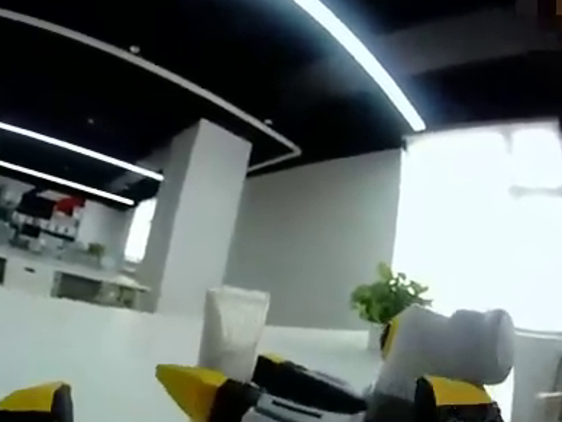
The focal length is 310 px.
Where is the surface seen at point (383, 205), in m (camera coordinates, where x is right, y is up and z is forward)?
(1.001, 0.071, 2.887)

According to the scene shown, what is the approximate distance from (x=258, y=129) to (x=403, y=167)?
1.668 m

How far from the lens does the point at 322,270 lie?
120.61 inches

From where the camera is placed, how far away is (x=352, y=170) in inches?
127.76

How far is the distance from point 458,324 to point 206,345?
0.152m

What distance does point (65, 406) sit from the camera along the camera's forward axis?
0.065 metres

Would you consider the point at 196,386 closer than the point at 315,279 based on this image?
Yes

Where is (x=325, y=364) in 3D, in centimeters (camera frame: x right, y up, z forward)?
(13.7, -43.0, 79.0)

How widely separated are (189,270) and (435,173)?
8.705 ft

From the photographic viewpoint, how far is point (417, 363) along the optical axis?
12.8cm

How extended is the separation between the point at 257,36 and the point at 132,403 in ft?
8.682

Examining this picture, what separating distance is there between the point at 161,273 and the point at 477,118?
11.668 feet

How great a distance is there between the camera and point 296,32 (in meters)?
2.210

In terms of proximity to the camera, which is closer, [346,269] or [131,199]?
[346,269]

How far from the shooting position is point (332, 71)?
2.585 meters

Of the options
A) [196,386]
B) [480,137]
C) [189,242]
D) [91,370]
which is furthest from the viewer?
[189,242]

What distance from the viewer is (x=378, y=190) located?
297.3cm

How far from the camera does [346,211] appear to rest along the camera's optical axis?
3133mm

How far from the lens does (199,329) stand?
3.119 feet

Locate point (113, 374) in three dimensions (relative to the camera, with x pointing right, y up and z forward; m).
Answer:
(-0.253, -0.251, 0.371)

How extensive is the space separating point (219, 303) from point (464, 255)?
2.639 metres

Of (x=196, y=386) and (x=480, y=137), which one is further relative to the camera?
(x=480, y=137)

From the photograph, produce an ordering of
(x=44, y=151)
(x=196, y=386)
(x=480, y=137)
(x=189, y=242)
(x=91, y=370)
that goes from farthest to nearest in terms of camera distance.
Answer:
(x=44, y=151) → (x=189, y=242) → (x=480, y=137) → (x=91, y=370) → (x=196, y=386)
